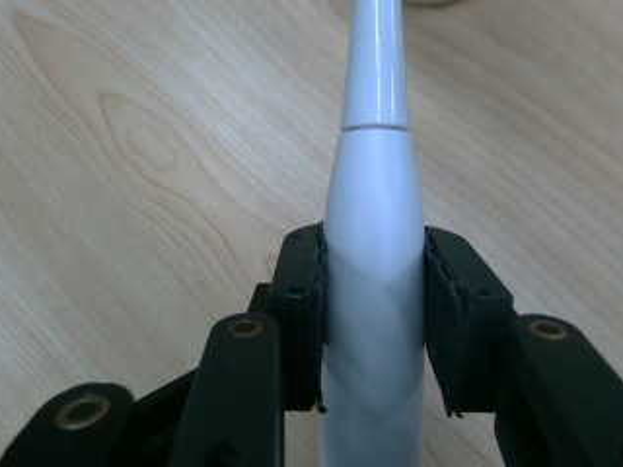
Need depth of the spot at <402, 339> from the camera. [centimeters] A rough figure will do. 9 centimeters
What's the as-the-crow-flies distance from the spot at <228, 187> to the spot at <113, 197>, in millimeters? 45 millimeters
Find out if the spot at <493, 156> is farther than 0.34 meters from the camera no
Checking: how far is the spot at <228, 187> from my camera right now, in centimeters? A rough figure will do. 17 centimeters
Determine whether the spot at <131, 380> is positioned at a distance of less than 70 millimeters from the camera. no
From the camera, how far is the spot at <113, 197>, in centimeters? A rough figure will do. 17 centimeters
